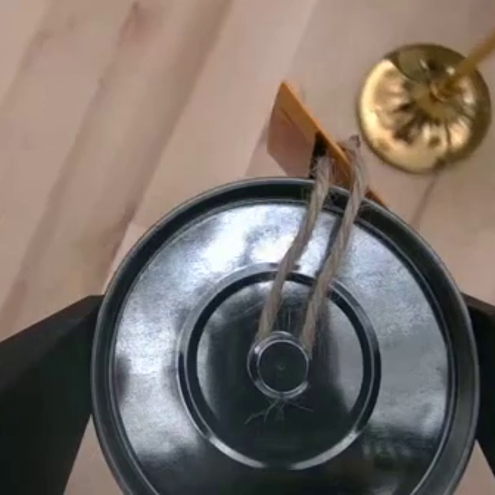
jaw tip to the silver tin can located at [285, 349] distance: 0.018 m
